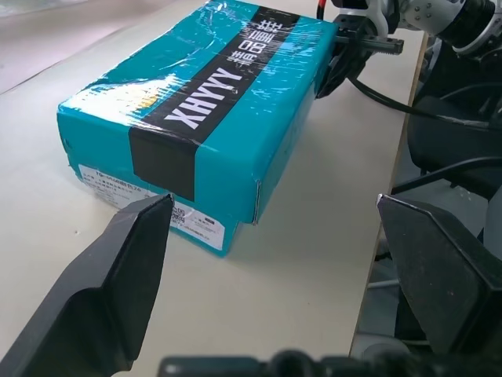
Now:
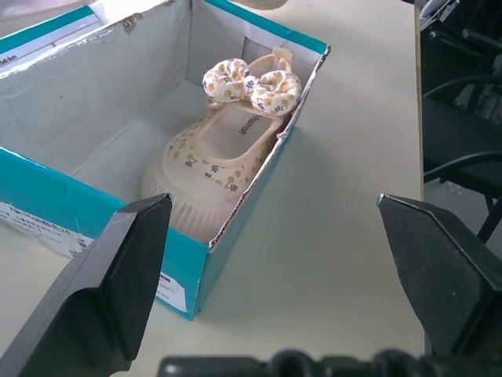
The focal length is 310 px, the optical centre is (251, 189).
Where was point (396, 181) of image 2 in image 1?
[372, 159]
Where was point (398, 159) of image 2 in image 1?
[378, 143]
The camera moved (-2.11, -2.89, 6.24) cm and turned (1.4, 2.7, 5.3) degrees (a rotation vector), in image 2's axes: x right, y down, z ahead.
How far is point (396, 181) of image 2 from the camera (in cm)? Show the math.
In image 1: (372, 159)
Lens distortion: small
Without the rotation = (372, 159) rotated by (-1.4, -2.7, -5.3) degrees = (352, 157)
Disparity in x = 352 - 396 = -44 px
Pixels from centre = 352 - 251 = 101 px
Depth = (focal length * move right - pixels from centre * move ahead) / disparity = (310 * (-2.11) - 101 * 6.24) / (-44) = (-654.1 - 630.24) / (-44) = -1284.34 / (-44) = 29.2 cm
